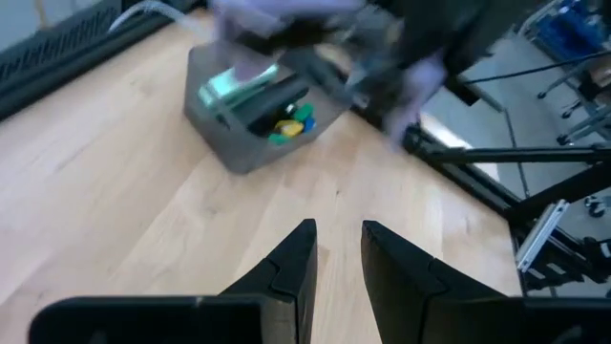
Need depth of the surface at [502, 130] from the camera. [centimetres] 328.1
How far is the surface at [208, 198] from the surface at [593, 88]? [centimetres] 623.8
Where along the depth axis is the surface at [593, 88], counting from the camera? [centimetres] 458.0
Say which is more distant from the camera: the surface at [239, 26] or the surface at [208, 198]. surface at [208, 198]
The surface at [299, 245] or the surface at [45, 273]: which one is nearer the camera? surface at [299, 245]
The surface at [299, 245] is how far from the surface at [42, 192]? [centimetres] 29.2
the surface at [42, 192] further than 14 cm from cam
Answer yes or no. Yes.
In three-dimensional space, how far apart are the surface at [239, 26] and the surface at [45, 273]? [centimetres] 28.3
